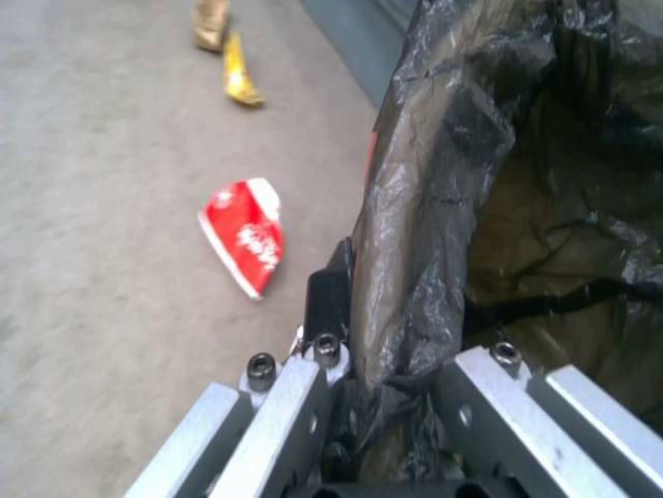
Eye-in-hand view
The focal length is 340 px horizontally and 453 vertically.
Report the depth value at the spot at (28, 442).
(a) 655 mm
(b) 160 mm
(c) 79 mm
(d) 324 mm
d
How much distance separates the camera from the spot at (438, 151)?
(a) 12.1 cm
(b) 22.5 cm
a
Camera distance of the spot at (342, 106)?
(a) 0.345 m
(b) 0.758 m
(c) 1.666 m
b
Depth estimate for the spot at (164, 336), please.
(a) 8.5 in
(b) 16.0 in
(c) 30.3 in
b
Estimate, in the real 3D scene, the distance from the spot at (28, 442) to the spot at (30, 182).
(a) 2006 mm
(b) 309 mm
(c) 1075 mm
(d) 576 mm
b
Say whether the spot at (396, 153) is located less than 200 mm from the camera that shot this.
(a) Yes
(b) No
a
